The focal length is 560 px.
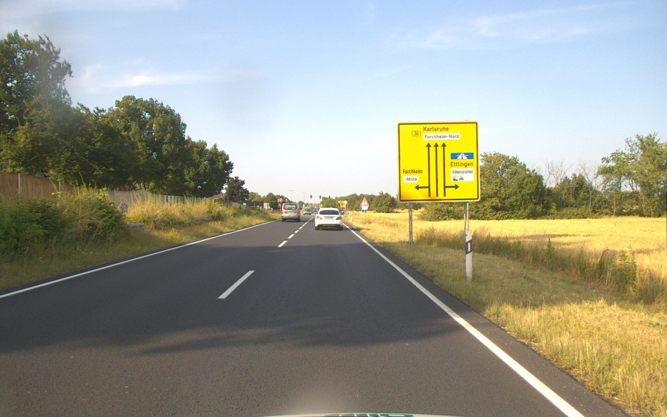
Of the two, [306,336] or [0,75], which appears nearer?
[306,336]

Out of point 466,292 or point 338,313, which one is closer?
point 338,313

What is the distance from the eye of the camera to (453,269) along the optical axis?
1360cm

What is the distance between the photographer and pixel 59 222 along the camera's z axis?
16005 mm

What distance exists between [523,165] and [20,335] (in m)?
63.8

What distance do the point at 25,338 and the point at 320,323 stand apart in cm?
352

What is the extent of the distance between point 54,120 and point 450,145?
36.5 metres

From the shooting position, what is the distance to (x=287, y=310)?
8249 mm

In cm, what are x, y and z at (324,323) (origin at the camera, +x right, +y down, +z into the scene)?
(-19, 150, 745)

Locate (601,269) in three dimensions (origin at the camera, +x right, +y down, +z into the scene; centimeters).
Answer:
(684, 159, 1462)

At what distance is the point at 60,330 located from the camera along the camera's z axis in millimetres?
6842

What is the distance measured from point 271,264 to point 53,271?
507 centimetres

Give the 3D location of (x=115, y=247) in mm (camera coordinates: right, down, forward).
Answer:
(-6906, 1240, 17350)

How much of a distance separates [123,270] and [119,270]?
106 mm

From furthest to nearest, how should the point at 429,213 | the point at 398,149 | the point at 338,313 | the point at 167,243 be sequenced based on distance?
1. the point at 429,213
2. the point at 398,149
3. the point at 167,243
4. the point at 338,313

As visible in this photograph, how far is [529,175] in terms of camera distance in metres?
64.2

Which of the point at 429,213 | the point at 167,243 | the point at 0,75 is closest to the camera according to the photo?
the point at 167,243

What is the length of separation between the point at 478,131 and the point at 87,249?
52.2 ft

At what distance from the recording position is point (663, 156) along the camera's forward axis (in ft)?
226

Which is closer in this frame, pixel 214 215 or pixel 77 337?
pixel 77 337

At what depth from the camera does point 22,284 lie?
11140 mm

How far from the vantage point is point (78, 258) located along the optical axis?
14422 millimetres

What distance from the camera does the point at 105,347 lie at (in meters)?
5.94
